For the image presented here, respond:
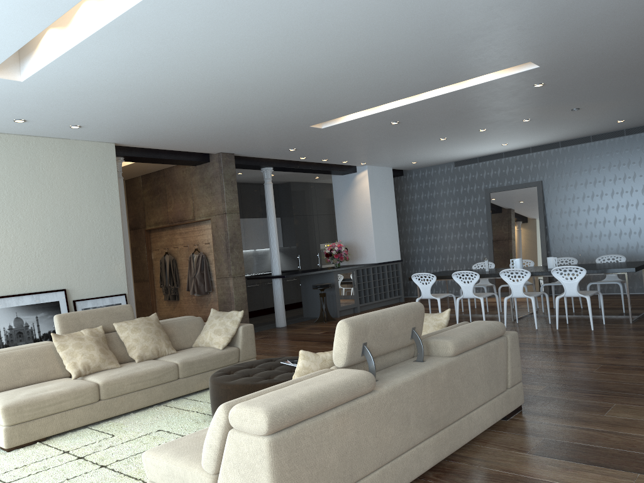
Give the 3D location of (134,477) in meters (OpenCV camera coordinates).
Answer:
(-1.16, 1.47, 3.47)

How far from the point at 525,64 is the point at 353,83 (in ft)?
6.00

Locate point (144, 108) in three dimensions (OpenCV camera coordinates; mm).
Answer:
(-1886, -1417, 5940)

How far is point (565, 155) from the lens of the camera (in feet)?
35.5

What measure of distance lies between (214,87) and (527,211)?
788 cm

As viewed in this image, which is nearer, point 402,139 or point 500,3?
point 500,3

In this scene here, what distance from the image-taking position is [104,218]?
7.24m

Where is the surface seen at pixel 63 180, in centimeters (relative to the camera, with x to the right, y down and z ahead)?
(-319, -75, 688)

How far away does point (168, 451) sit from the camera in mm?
2814

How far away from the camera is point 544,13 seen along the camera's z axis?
4.34 metres

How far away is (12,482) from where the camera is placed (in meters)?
3.58

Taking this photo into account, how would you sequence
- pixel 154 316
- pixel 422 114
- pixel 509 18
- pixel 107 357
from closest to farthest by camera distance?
1. pixel 509 18
2. pixel 107 357
3. pixel 154 316
4. pixel 422 114

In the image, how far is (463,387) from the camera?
3.47 metres

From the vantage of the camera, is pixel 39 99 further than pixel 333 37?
Yes

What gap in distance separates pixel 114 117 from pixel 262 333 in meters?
4.58

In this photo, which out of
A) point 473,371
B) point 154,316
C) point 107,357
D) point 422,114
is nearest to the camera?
point 473,371

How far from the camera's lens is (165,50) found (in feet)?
14.4

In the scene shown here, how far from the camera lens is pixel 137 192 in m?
10.4

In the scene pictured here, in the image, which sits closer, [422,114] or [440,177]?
[422,114]

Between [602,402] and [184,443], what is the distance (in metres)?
3.08

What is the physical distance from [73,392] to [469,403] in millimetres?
3172

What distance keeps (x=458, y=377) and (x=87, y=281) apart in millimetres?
5223

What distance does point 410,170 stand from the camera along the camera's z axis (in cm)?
1311
